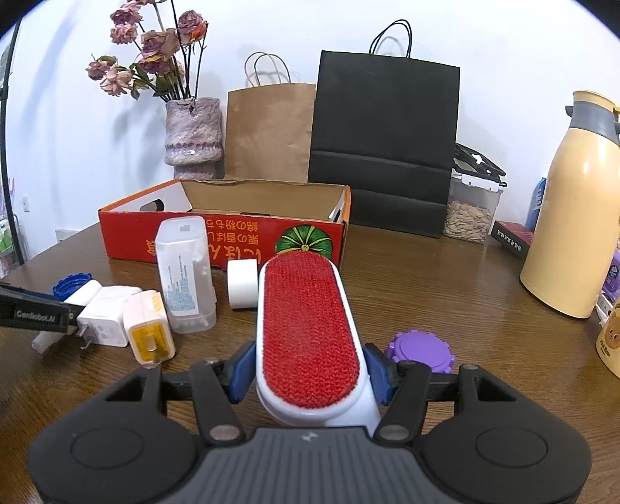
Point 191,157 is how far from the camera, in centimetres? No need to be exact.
52 centimetres
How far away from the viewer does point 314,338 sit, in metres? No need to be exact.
0.13 metres
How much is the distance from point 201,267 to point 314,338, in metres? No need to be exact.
0.12 metres
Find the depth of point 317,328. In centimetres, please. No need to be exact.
14 centimetres
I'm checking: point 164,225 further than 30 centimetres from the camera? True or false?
false
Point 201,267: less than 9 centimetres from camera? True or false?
false
